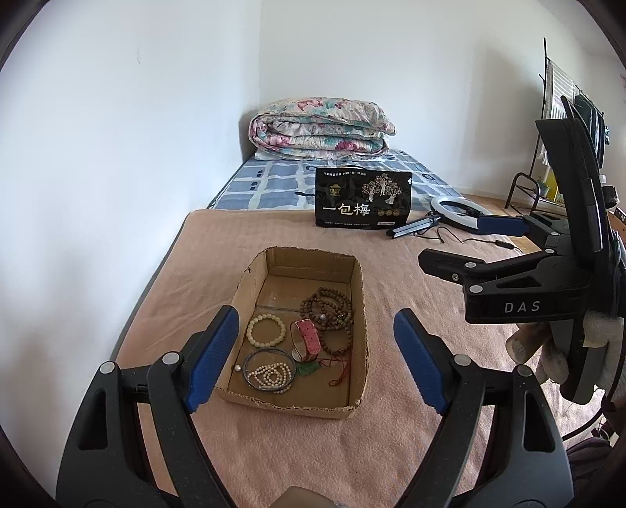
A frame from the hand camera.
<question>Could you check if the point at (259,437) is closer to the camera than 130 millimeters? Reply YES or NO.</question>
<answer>NO</answer>
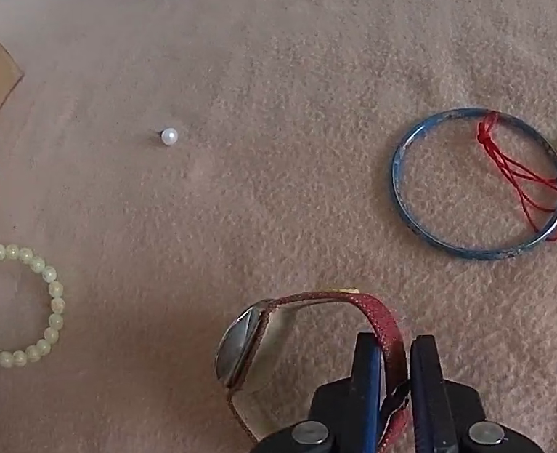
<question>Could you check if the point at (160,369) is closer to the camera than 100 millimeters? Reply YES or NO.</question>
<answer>NO</answer>
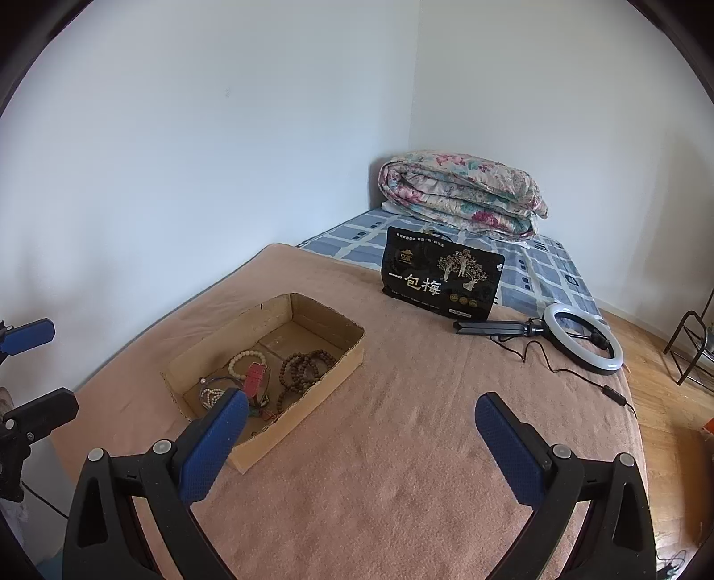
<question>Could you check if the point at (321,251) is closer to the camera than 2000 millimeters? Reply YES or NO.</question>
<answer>YES</answer>
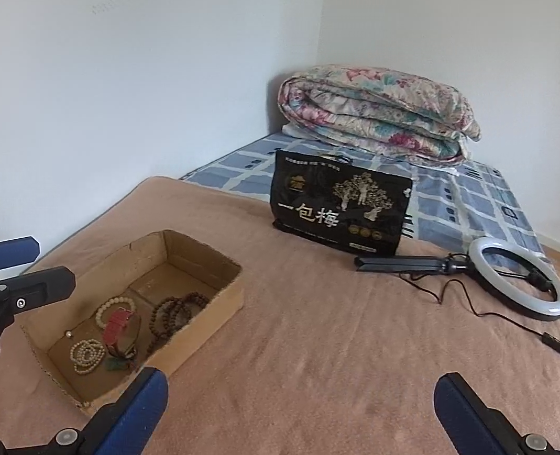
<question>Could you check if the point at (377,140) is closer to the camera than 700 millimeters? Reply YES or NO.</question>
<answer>NO</answer>
